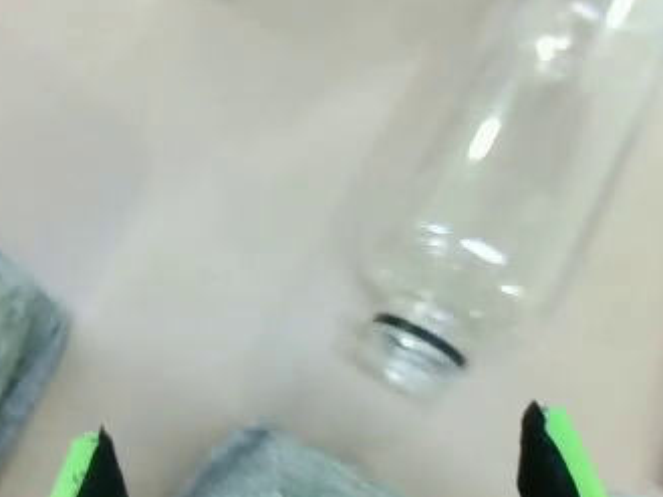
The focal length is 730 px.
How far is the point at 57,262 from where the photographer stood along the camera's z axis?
0.953 ft

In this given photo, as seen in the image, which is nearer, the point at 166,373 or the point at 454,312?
the point at 454,312

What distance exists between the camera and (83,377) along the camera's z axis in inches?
11.21

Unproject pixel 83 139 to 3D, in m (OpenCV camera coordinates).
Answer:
(-0.106, -0.047, 0.301)

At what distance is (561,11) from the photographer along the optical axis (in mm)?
285

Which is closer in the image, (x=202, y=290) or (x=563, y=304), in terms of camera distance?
(x=202, y=290)

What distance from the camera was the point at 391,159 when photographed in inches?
12.91

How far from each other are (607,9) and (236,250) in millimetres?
187

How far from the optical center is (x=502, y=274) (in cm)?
25.8

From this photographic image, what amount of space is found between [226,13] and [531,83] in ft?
0.46

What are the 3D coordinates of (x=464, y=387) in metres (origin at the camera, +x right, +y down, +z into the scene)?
(0.059, 0.061, 0.317)

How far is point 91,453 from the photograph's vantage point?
0.12 metres

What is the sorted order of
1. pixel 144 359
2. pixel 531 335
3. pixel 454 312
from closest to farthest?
1. pixel 454 312
2. pixel 144 359
3. pixel 531 335

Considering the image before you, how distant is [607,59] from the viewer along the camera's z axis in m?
0.28

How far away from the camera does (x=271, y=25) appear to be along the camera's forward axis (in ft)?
1.07

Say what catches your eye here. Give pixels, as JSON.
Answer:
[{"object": "large clear bottle", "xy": [514, 174]}]

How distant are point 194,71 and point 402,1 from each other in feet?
0.35

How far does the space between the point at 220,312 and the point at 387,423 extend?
86 millimetres
